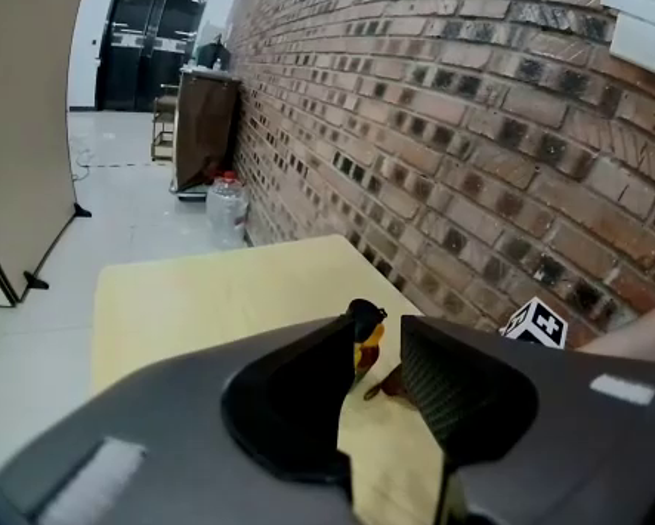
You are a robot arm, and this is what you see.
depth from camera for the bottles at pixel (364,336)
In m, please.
0.220
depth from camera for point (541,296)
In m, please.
0.288
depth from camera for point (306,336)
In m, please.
0.088
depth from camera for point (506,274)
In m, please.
0.336
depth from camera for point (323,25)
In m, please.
0.596
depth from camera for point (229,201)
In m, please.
1.396
